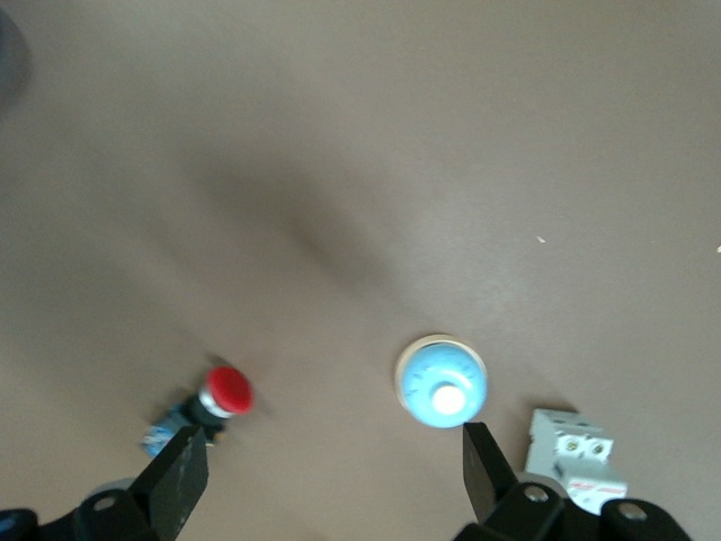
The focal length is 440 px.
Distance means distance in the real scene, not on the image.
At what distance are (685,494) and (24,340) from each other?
513mm

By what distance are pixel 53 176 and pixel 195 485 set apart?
0.885 feet

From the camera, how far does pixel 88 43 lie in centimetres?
29.0

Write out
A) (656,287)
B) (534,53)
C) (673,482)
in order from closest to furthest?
(534,53) → (656,287) → (673,482)

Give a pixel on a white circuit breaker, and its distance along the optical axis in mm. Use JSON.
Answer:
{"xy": [575, 453], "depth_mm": 278}

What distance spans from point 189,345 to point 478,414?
8.64 inches

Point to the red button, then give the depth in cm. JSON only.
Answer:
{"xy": [216, 393], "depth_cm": 29.5}

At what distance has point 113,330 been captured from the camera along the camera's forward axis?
1.049 ft

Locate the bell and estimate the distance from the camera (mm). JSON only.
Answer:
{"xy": [441, 383], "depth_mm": 281}

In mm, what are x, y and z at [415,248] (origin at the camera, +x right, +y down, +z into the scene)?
(36, -17, 307)

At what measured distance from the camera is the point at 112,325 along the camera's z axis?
0.32m

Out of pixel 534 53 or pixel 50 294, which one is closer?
pixel 534 53

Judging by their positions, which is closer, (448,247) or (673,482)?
(448,247)

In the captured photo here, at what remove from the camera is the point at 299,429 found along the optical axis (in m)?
0.33

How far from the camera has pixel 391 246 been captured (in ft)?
1.01

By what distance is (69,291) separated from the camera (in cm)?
31.6

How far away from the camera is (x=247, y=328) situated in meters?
0.32

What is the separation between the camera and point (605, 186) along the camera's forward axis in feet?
0.97

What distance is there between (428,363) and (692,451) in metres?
0.22

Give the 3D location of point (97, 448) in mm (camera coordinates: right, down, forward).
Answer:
(-206, 136, 334)
